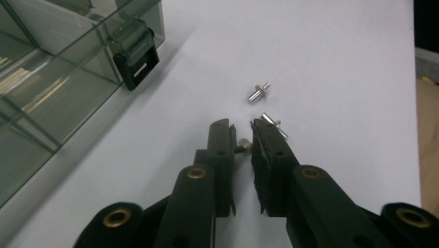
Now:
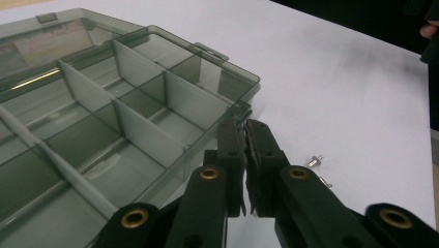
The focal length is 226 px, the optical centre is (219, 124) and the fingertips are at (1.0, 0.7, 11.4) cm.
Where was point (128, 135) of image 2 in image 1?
out of view
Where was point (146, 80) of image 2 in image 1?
out of view
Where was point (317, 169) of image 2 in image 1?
[263, 103]
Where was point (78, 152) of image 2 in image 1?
out of view
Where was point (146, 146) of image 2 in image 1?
out of view
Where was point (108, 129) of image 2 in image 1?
out of view
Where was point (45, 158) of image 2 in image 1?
out of view
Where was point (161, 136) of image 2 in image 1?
out of view
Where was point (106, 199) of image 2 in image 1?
out of view
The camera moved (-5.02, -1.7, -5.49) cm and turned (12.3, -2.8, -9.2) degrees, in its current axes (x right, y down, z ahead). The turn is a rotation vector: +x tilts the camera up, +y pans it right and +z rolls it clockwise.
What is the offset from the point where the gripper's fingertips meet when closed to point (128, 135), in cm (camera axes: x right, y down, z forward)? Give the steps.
Match in image 1: out of view, so can't triangulate
Depth ≈ 17.0 cm
Right of the camera = (x - centre x) · depth / focal length = (128 - 219) · 17.0 / 226 = -6.8 cm
Down from the camera = (y - centre y) · depth / focal length = (135 - 124) · 17.0 / 226 = 0.8 cm
From the fingertips = (right, down, depth) - fingertips = (-6.8, 0.8, 17.0) - (1.0, 0.7, 11.4) = (-7.8, 0.1, 5.6) cm
Between the fingers? no
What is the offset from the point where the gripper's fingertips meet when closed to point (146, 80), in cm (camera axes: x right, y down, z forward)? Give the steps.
Match in image 1: out of view, so can't triangulate
Depth ≈ 20.3 cm
Right of the camera = (x - centre x) · depth / focal length = (146 - 219) · 20.3 / 226 = -6.6 cm
Down from the camera = (y - centre y) · depth / focal length = (80 - 124) · 20.3 / 226 = -4.0 cm
From the fingertips = (right, down, depth) - fingertips = (-6.6, -4.0, 20.3) - (1.0, 0.7, 11.4) = (-7.6, -4.7, 8.9) cm
Between the fingers? no
